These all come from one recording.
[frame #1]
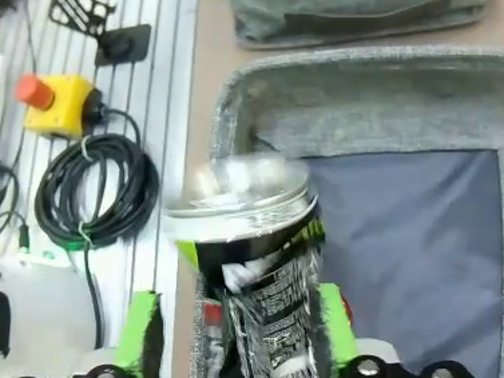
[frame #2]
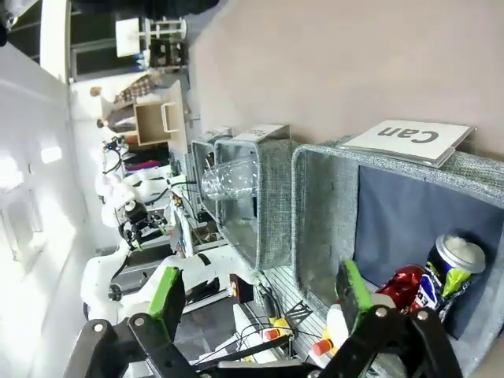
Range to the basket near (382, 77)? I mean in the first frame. Close to 318 mm.
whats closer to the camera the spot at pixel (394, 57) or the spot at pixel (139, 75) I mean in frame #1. The spot at pixel (394, 57), by the look of it.
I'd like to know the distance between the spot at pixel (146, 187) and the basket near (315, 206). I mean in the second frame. About 2187 mm.
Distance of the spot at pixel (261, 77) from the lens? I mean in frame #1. Close to 318 mm.
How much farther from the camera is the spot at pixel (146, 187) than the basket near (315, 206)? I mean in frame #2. by 1947 mm
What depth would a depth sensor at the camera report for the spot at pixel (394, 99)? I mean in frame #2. 281 mm, roughly.
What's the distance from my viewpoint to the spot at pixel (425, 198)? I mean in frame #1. It's roughly 334 mm from the lens.
